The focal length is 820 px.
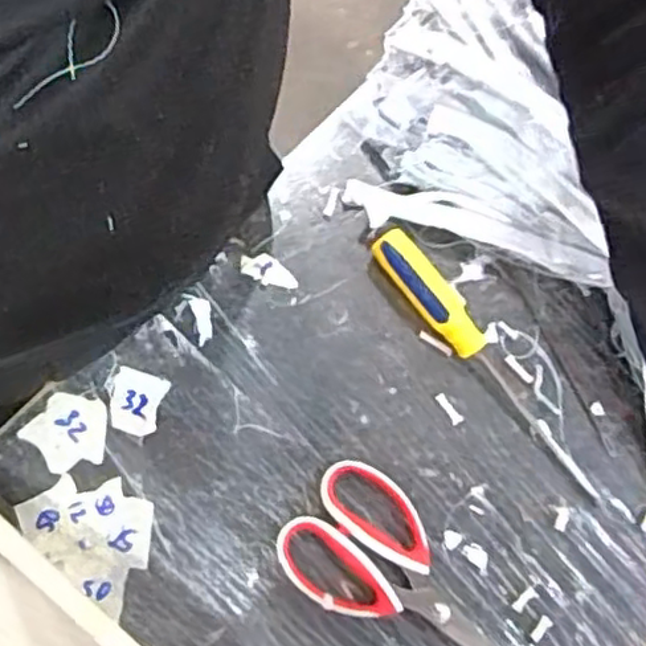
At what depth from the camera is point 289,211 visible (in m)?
0.681

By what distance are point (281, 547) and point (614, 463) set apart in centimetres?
26.0

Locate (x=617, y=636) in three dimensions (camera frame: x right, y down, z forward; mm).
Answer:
(204, 221, 630)

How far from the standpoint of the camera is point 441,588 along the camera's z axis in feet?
2.017

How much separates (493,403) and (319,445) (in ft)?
0.457

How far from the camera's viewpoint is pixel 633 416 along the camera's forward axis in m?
0.671

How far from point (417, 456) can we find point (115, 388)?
236mm

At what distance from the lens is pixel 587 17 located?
0.239 meters

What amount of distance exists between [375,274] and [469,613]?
258 mm

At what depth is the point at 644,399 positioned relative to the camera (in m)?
0.671

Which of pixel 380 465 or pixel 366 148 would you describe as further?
pixel 366 148

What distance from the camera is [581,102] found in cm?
23.9

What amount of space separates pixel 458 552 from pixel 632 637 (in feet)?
0.431

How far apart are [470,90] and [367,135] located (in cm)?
10.7

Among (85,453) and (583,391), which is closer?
(85,453)

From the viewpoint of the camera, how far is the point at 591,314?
688 millimetres

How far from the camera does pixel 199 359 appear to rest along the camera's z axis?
2.076 ft

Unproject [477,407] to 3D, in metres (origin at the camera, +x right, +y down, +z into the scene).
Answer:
(0.115, 0.064, 0.658)

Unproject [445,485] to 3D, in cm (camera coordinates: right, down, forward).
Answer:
(8.9, 12.1, 64.0)

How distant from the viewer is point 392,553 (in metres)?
0.616
